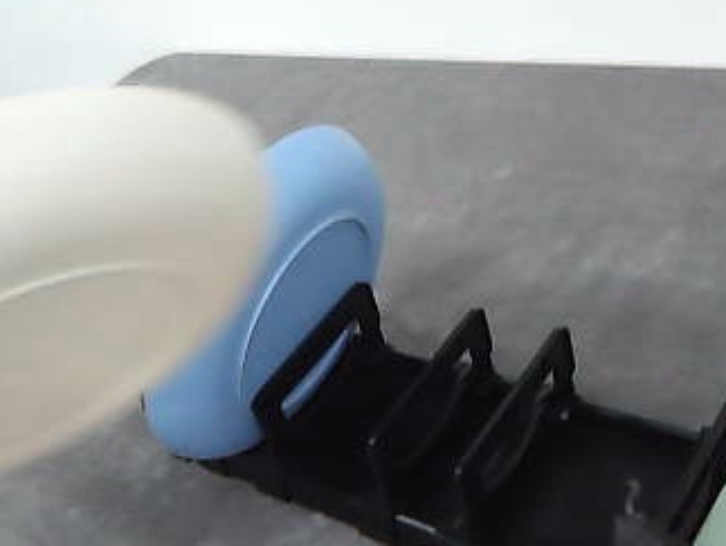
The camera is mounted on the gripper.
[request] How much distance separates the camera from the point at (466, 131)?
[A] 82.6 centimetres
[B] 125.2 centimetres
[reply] [A] 82.6 centimetres
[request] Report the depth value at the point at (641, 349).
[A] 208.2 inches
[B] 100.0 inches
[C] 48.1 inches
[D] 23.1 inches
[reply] [D] 23.1 inches
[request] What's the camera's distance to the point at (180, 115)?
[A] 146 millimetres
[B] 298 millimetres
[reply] [B] 298 millimetres
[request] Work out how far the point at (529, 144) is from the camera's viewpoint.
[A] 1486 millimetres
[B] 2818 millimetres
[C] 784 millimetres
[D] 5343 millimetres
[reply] [C] 784 millimetres
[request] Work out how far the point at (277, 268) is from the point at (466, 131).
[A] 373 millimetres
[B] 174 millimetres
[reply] [A] 373 millimetres
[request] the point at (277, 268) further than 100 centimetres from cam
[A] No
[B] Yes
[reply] [A] No
